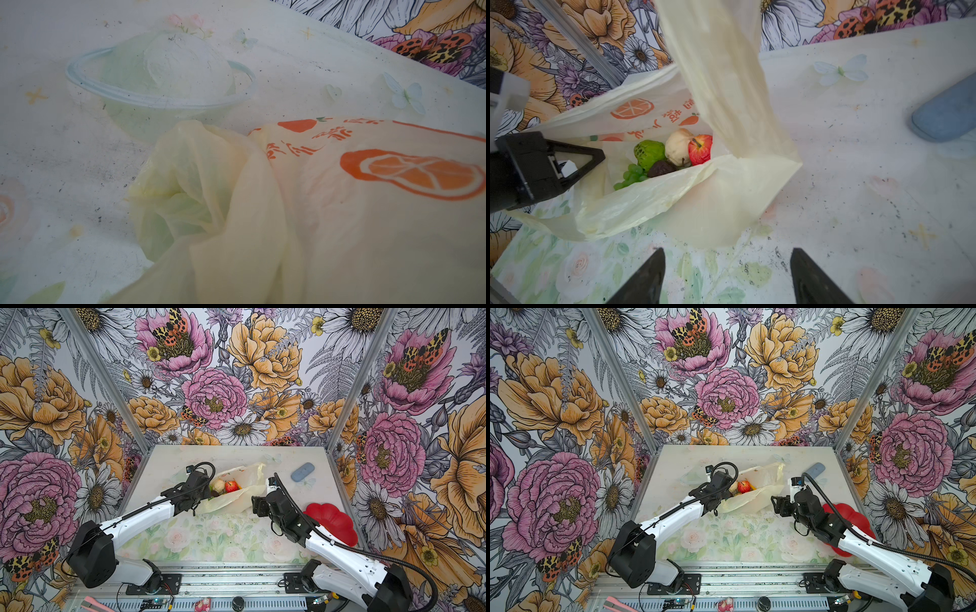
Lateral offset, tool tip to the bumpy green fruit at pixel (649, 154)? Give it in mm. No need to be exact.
left 145
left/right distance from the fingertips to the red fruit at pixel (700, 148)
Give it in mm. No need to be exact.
left 42
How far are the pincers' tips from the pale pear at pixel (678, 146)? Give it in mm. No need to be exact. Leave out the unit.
246
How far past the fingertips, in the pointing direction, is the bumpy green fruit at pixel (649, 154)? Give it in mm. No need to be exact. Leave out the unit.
231
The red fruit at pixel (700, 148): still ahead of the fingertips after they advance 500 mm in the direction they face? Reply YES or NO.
NO
